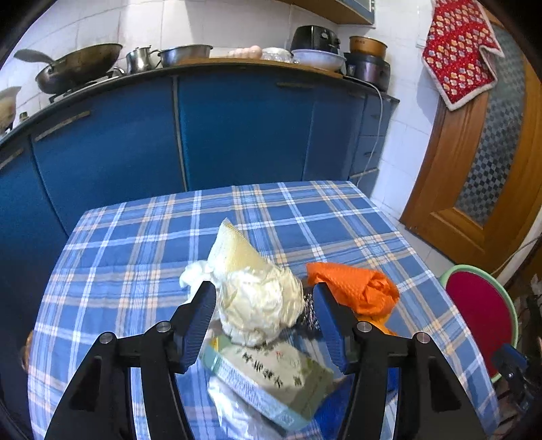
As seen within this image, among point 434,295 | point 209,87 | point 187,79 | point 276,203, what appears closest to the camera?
point 434,295

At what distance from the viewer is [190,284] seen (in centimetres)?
18.7

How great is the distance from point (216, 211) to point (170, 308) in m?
0.167

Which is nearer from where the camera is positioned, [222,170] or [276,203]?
[276,203]

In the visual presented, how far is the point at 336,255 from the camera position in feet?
0.826

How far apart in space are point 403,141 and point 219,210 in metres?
1.279

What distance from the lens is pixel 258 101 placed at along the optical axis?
1.677ft

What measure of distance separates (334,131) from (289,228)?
0.688m

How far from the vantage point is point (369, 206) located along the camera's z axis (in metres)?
0.342

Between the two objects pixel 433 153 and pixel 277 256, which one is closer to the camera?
pixel 277 256

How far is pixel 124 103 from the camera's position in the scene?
31.2 cm

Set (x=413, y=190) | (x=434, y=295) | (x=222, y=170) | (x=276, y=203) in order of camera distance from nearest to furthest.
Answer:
(x=434, y=295)
(x=276, y=203)
(x=222, y=170)
(x=413, y=190)

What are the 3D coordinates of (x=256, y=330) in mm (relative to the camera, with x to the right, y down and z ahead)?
(-6, 65, 127)

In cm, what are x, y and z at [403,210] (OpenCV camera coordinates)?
(94.4, -14.8, 121.3)

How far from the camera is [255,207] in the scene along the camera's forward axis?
323mm

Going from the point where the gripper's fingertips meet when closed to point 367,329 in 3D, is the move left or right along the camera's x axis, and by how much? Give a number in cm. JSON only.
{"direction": "right", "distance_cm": 4.2}

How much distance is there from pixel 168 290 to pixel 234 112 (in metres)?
0.481

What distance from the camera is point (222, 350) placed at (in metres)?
0.117

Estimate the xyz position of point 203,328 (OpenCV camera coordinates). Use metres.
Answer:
(-0.030, 0.047, 0.090)

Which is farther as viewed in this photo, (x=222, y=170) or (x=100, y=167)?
(x=222, y=170)

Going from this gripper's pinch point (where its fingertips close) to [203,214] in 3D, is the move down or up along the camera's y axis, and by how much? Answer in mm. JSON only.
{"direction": "up", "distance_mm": 60}

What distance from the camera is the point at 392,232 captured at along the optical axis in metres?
0.291

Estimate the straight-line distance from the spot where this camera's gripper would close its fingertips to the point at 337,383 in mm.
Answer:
109

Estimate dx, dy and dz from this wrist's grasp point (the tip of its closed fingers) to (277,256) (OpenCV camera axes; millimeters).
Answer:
(13, -5, 117)

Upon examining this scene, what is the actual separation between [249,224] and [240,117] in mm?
377

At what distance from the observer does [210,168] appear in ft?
1.815

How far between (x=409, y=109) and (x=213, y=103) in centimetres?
116.2
